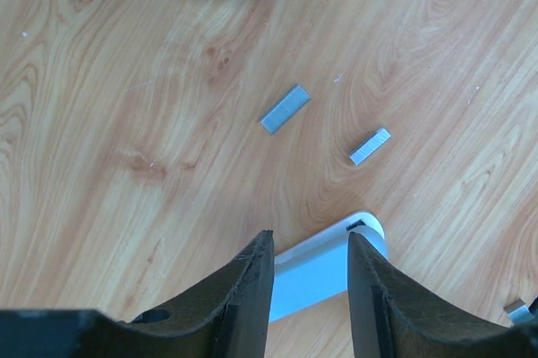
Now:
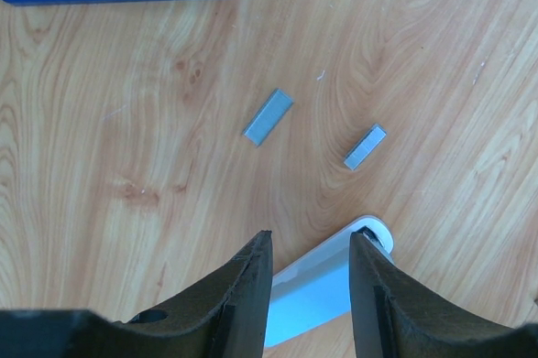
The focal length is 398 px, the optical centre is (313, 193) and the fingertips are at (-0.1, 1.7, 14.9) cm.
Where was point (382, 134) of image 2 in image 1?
[387, 135]
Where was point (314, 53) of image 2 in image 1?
[335, 58]
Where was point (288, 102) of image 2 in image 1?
[305, 97]
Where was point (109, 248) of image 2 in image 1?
[105, 218]
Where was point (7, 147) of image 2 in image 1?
[21, 105]
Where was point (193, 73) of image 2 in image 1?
[222, 60]
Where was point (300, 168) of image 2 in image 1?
[307, 159]
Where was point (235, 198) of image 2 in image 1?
[241, 181]
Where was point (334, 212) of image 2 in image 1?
[333, 205]
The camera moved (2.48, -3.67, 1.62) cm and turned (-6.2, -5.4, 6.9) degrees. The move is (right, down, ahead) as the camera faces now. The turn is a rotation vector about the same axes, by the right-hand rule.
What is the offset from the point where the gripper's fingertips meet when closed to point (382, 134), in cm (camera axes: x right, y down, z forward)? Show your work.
In image 1: (387, 135)
Lens distortion: small
Without the rotation = (387, 135) rotated by (6.2, 5.4, -6.9) degrees = (418, 77)
Disparity in y = 77 - 134 = -57 px
Pixels from centre = 77 - 193 = -116 px
Depth = (focal length * move down - pixels from centre * move ahead) / disparity = (398 * (-3.67) - (-116) * 1.62) / (-57) = (-1460.66 - (-187.92)) / (-57) = -1272.74 / (-57) = 22.3 cm
Right of the camera = (x - centre x) * depth / focal length = (382 - 313) * 22.3 / 398 = 3.9 cm
Down from the camera = (y - centre y) * depth / focal length = (134 - 193) * 22.3 / 398 = -3.3 cm
From the fingertips = (right, down, depth) - fingertips = (3.9, -3.3, 22.3) - (-0.1, 1.7, 14.9) = (4.0, -5.0, 7.4) cm
Would the fingertips close on that exact spot? no
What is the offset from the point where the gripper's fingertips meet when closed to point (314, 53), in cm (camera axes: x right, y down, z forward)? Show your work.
In image 1: (335, 58)
Lens distortion: small
Without the rotation = (335, 58) rotated by (6.2, 5.4, -6.9) degrees = (355, 3)
Disparity in y = 3 - 53 = -50 px
Pixels from centre = 3 - 193 = -190 px
Depth = (focal length * move down - pixels from centre * move ahead) / disparity = (398 * (-3.67) - (-190) * 1.62) / (-50) = (-1460.66 - (-307.8)) / (-50) = -1152.86 / (-50) = 23.1 cm
Right of the camera = (x - centre x) * depth / focal length = (314 - 313) * 23.1 / 398 = 0.1 cm
Down from the camera = (y - centre y) * depth / focal length = (53 - 193) * 23.1 / 398 = -8.1 cm
From the fingertips = (right, down, depth) - fingertips = (0.1, -8.1, 23.1) - (-0.1, 1.7, 14.9) = (0.2, -9.8, 8.2) cm
Would the fingertips close on that exact spot? no
